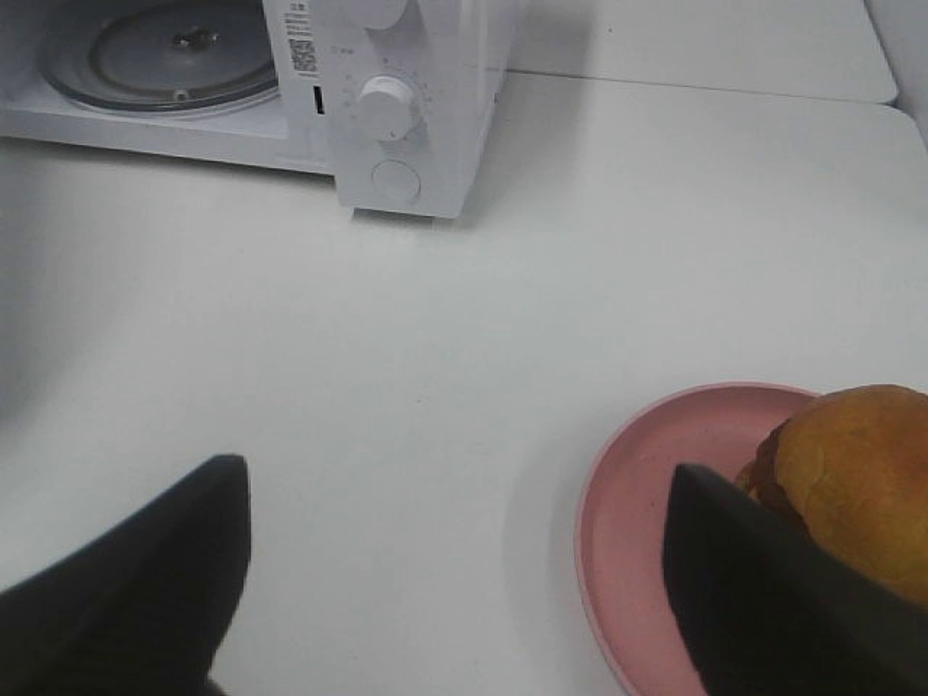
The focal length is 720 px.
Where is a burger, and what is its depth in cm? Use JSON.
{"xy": [838, 471], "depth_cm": 26.8}
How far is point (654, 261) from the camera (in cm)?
50.9
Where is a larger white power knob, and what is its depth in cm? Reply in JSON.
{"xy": [387, 102], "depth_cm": 44.8}
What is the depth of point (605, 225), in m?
0.536
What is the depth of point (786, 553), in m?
0.093
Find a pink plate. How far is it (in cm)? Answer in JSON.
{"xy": [714, 424], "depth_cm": 40.1}
